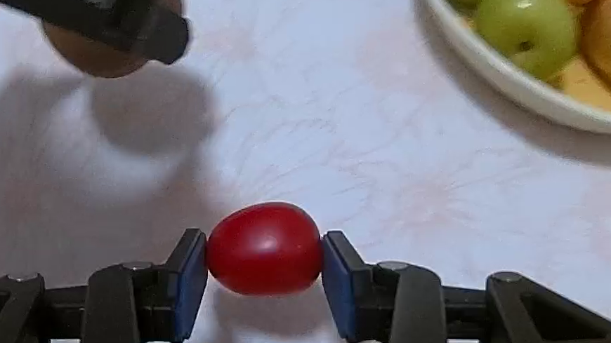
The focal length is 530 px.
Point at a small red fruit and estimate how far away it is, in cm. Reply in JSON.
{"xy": [265, 249], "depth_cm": 13.0}
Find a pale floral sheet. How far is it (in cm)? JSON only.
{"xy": [395, 179], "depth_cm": 22.2}
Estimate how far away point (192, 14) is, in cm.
28.3
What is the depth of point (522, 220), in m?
0.21
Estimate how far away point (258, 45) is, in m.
0.27
